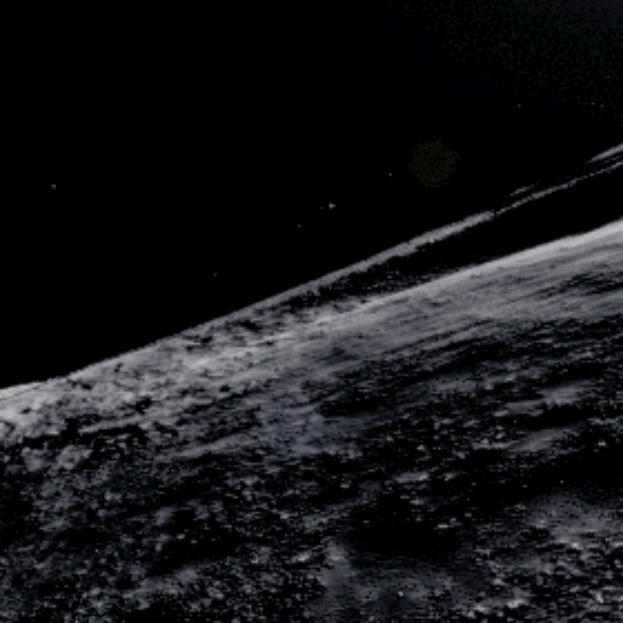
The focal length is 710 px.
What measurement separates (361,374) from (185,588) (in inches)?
212

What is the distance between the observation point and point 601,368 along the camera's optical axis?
7209 millimetres

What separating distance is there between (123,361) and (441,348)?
807 inches

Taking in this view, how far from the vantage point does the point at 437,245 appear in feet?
94.1

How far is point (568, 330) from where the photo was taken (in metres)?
8.87

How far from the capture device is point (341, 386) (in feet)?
37.8

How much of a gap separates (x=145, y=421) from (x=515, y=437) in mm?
10984

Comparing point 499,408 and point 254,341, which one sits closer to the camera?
point 499,408

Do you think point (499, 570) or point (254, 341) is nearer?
point (499, 570)

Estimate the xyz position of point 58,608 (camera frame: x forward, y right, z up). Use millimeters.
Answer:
(7895, -2612, -3106)

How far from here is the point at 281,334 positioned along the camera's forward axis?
23122 millimetres

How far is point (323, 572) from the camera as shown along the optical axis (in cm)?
593

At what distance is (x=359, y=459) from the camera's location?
7.91 m

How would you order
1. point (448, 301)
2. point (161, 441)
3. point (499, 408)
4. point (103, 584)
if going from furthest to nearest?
point (448, 301) > point (161, 441) > point (103, 584) > point (499, 408)

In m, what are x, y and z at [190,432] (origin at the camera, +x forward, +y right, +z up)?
(13.01, -2.11, -2.14)

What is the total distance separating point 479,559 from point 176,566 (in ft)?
11.9

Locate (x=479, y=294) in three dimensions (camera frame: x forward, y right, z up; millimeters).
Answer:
(14555, 3523, 343)

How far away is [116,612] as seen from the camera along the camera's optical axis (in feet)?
23.3

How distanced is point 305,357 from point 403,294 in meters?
5.69

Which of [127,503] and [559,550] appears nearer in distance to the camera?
[559,550]

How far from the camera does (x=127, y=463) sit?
41.3 ft

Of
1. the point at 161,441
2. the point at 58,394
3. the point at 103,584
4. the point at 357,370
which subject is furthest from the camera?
the point at 58,394

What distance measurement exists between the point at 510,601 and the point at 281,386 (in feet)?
31.4
